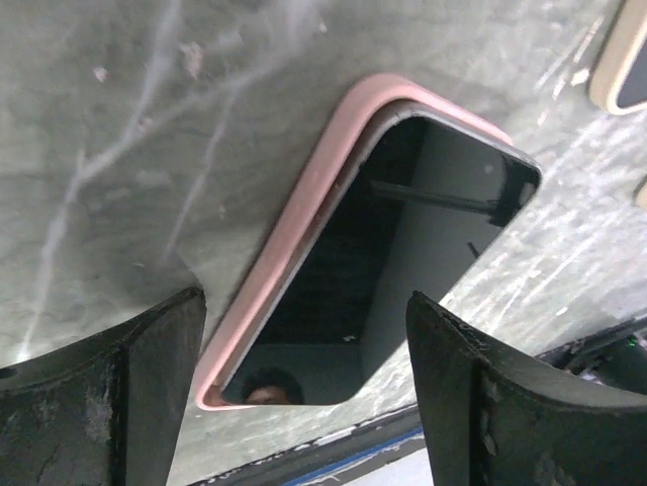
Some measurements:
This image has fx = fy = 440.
Camera-wise, pixel <488, 413> or pixel <479, 273>, which is closer?
Pixel <488, 413>.
How far does pixel <617, 225> lie from the point of view of this shot? A rough figure will do.
283 mm.
How far is pixel <419, 104> from where the picture was taken? A rough figure will do.
120 mm.
Need depth of pixel <472, 322> from the camera. A rough figure will do.
282 mm.
If I drew a straight line from pixel <437, 336> to pixel <479, 273>, how long would it be? A rough figure will do.
144 mm.
At what distance from the camera does pixel <437, 336> appear? A rough figure will do.
108 mm.
Depth reading at pixel <154, 175>? A rough figure will do.
114 mm.
I'm wondering how far pixel <419, 104> is from pixel <472, 322>. A rough figure will do.
198 mm.
